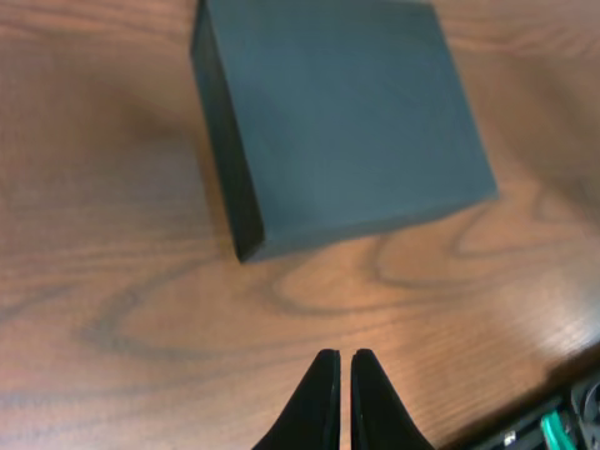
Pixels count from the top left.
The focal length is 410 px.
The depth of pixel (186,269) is 30.2 centimetres.
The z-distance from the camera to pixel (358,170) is 27.5 centimetres.
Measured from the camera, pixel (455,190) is 30.2 centimetres away.
